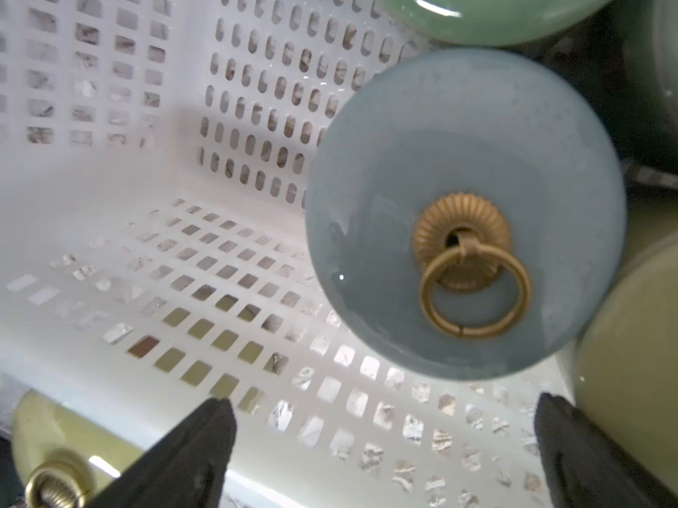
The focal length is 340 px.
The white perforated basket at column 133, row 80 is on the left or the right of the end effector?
left

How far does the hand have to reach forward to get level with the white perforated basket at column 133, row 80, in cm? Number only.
10.4

